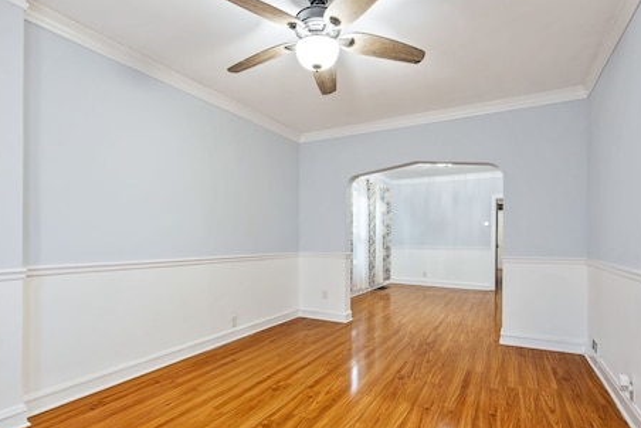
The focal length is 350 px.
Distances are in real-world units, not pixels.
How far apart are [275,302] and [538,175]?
10.6 feet

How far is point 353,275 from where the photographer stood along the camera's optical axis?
6.56 metres

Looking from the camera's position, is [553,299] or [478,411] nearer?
[478,411]

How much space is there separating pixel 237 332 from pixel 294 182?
2.15 m

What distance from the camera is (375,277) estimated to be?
7331mm

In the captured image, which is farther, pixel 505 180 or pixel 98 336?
pixel 505 180

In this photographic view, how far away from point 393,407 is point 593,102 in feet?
10.3

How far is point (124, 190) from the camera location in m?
2.65

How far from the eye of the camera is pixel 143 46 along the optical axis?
8.87ft

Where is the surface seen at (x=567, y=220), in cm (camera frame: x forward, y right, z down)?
(348, 239, 8)

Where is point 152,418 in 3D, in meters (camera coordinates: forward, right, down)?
(2.00, -1.04, 1.27)

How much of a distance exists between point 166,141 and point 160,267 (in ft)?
3.58

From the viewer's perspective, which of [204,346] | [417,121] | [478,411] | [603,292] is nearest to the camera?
[478,411]

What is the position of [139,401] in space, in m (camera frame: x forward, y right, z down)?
(2.21, -1.23, 1.28)

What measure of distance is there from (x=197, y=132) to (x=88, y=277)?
163 centimetres

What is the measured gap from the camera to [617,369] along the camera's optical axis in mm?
2304

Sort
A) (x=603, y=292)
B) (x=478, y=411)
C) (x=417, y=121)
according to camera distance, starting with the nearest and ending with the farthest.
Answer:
(x=478, y=411) < (x=603, y=292) < (x=417, y=121)

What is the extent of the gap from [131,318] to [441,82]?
336 centimetres

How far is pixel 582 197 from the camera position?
3424mm

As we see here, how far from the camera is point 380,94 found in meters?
3.57

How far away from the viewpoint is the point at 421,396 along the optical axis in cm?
238

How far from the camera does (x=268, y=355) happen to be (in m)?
3.17

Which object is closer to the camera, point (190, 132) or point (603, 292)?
point (603, 292)
